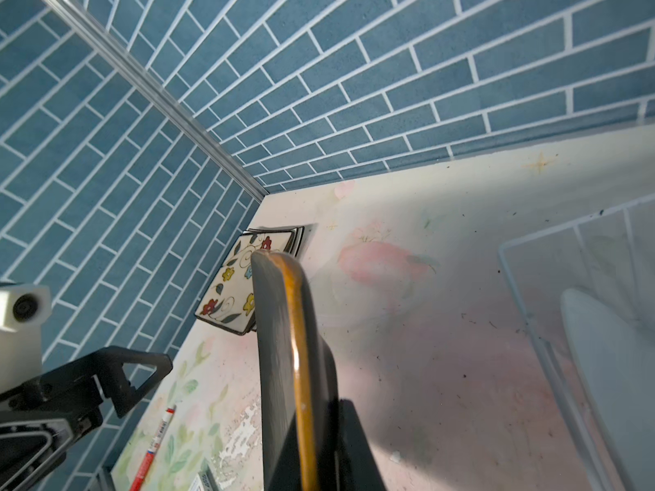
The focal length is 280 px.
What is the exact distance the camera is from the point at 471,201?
0.40m

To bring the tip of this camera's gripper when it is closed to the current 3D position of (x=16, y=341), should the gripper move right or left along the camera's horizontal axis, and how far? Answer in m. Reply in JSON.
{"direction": "left", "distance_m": 0.227}

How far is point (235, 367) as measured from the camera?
50.4 centimetres

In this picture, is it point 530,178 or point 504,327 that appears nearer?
point 504,327

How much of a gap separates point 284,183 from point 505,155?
536 millimetres

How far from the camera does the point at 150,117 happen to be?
663 mm

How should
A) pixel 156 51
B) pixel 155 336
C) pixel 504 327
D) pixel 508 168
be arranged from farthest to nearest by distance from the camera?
pixel 155 336 > pixel 156 51 > pixel 508 168 > pixel 504 327

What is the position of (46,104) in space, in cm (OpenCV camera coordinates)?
(-54.4, -25.5, 53.5)

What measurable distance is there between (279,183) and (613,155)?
66.2 centimetres

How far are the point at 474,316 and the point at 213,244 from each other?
0.67 metres

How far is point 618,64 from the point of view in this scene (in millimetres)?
313

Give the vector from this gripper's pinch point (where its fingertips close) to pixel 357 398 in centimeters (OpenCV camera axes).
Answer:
(4.0, 12.5, 24.8)

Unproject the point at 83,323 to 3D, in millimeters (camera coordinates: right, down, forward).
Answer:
(-517, 154, 566)

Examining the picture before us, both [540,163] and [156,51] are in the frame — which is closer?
[540,163]

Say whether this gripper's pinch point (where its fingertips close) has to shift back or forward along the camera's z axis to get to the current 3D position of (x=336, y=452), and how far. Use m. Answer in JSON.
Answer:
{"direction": "back", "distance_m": 0.023}

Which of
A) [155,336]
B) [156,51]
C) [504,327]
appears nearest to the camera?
[504,327]

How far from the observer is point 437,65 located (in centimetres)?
38.5

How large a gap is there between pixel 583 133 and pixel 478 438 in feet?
1.23

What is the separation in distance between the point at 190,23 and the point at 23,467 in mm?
590

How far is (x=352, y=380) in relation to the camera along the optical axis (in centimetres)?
35.7

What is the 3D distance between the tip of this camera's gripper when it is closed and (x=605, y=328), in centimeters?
13.8

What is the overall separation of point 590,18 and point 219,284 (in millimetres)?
674

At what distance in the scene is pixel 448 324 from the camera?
1.072 feet

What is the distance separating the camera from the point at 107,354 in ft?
0.80

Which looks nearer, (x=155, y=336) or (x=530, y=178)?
(x=530, y=178)

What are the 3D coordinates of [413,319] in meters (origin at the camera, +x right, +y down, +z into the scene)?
(0.110, 0.090, 0.354)

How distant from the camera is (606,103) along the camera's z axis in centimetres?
34.6
